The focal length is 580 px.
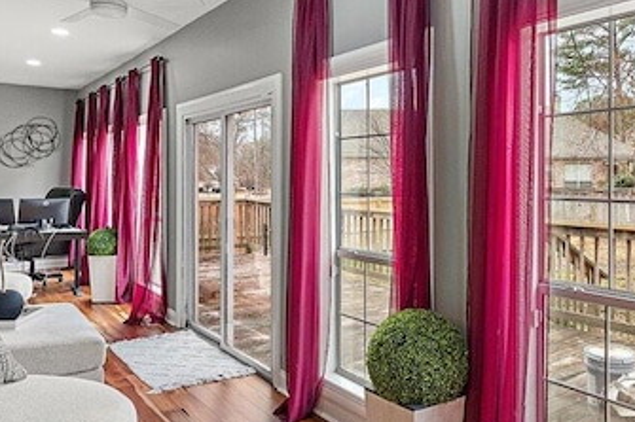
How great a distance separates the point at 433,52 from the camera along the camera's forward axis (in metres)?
2.61

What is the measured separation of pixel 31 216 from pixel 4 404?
5904mm

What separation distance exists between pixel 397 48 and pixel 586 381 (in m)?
1.64

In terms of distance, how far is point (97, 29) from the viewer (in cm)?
543

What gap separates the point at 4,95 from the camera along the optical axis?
8919 mm

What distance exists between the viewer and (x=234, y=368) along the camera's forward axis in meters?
4.48

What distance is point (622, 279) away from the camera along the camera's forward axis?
2.03 m

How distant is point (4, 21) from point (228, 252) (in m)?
2.94

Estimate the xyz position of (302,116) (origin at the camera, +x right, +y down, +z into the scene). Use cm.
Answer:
(-8, -56, 343)

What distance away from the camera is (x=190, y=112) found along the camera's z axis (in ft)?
17.3

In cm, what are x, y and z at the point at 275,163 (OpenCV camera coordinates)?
(-27, -32, 396)

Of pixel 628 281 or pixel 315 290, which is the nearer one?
pixel 628 281

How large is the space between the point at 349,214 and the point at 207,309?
248cm

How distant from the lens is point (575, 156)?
7.11ft

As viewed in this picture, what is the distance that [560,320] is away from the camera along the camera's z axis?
224 centimetres

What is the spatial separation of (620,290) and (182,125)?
4295mm

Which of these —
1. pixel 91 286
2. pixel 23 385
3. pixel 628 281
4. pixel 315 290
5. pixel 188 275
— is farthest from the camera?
pixel 91 286

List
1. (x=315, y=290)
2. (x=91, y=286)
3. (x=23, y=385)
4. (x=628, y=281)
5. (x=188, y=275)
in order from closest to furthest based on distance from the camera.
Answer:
(x=628, y=281) < (x=23, y=385) < (x=315, y=290) < (x=188, y=275) < (x=91, y=286)

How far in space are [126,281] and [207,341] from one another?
188cm

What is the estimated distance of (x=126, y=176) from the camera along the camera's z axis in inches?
262

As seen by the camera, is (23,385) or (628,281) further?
(23,385)

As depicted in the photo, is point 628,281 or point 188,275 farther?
point 188,275

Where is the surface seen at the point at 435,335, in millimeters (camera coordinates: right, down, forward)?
(476, 497, 2326)
